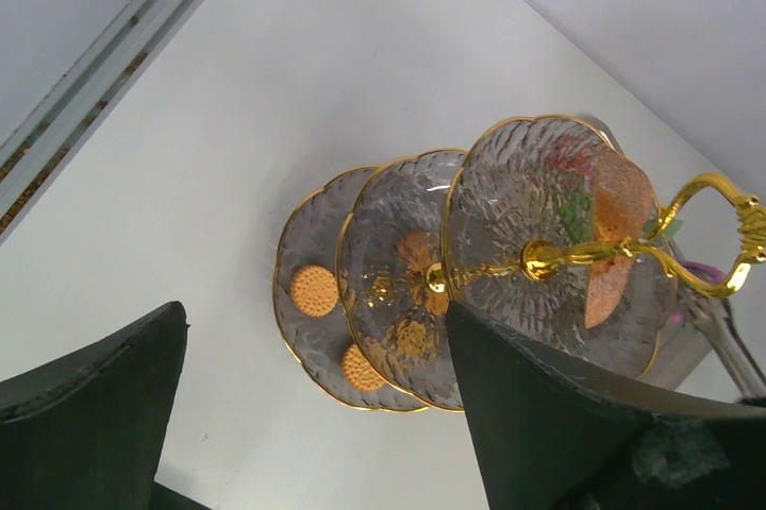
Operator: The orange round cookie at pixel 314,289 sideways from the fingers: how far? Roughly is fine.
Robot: 5 millimetres to the left
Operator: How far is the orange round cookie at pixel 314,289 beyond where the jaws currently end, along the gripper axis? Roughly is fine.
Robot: roughly 174 millimetres
